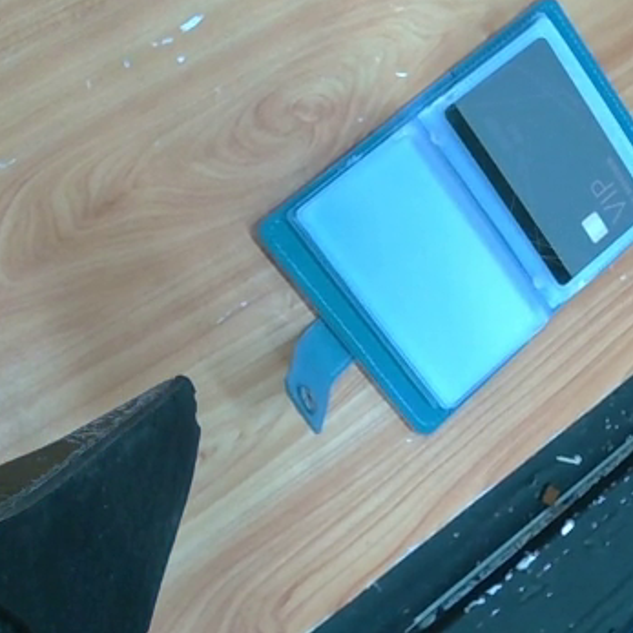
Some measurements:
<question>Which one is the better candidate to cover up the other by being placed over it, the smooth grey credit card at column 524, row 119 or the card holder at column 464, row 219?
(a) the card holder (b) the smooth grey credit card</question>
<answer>a</answer>
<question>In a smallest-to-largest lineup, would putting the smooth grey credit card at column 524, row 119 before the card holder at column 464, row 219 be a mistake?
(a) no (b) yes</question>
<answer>a</answer>
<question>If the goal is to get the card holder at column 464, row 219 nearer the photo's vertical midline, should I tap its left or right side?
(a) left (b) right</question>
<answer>b</answer>
